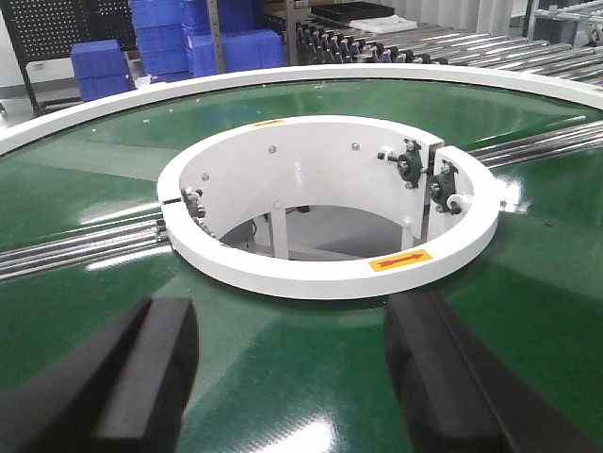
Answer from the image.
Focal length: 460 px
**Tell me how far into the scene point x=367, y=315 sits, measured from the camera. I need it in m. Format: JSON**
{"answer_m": 0.582}

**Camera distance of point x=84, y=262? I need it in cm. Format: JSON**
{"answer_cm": 73.0}

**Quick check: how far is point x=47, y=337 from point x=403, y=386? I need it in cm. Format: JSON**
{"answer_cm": 59.9}

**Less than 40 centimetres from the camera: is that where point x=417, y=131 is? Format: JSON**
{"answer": false}

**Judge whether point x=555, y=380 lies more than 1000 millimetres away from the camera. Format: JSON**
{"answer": false}

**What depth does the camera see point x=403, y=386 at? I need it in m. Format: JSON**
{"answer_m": 0.102}

